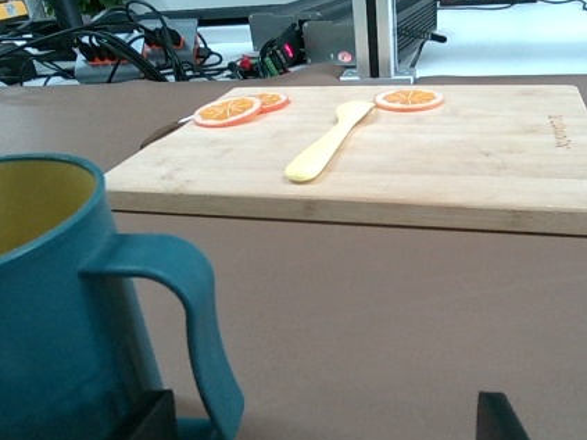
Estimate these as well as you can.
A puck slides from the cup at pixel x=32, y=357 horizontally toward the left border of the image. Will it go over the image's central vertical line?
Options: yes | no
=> no
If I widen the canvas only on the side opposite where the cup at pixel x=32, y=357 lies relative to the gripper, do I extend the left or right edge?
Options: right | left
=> right
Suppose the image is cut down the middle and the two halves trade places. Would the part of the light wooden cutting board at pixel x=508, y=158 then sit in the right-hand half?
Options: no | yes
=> no
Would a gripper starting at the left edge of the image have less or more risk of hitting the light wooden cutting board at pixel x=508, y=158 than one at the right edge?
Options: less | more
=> less
